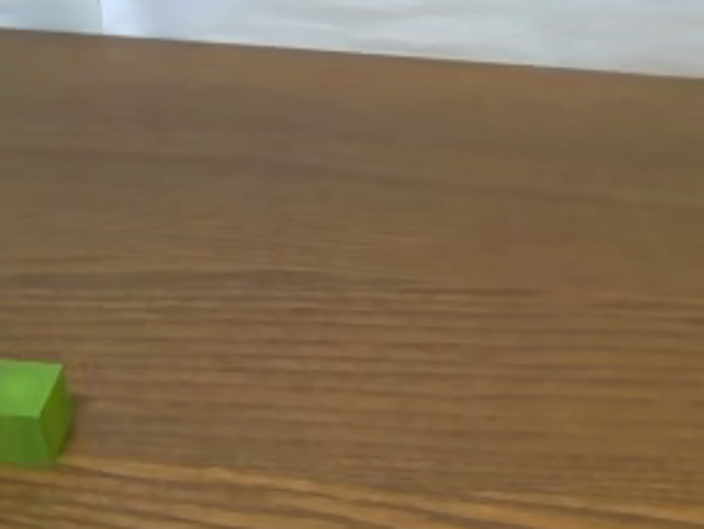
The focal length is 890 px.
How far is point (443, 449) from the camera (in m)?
0.338
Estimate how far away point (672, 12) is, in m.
0.611
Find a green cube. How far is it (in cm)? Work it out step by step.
Location: (17, 414)
Edges: (20, 360), (20, 465)
Apparent size = 465 − 360 = 105 px
Physical size ≈ 3.8 cm
Distance = focal length × physical size / apparent size = 890 × 3.8 / 105 = 32.2 cm
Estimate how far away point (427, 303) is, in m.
0.412
